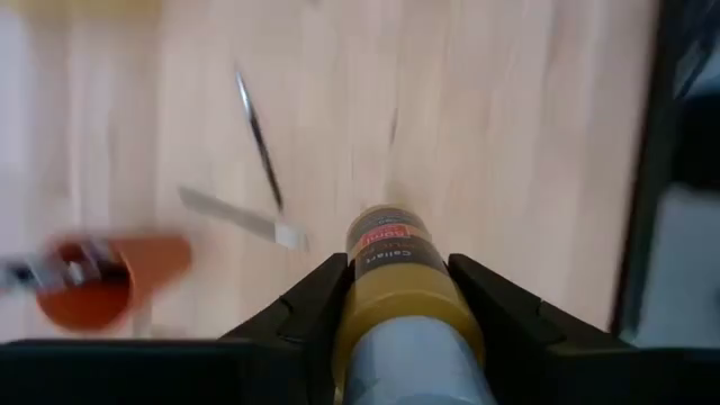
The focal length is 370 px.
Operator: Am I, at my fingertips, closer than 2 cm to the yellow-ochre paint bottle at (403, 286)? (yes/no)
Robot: no
